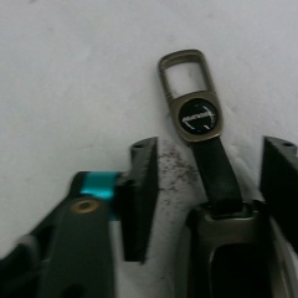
Q1. Camera-to-car key fob at (198, 118) range, in cm? Number only.
A1. 10.4

Q2. What is the true 3D distance from pixel (139, 193) to the car key fob at (198, 118), in cm? Number only.
A2. 4.7

Q3. Find the depth of pixel (45, 167). (Unit: cm) Number only.
A3. 11.6

Q4. How far does pixel (175, 62) lie from the point of view of this shot, in cm? Number only.
A4. 11.8

Q5. I'm trying to figure out if pixel (139, 193) or pixel (6, 164) is closer to the camera. Which?
A5. pixel (139, 193)

Q6. How far does the camera sit from pixel (39, 186), in cm? Number only.
A6. 11.4

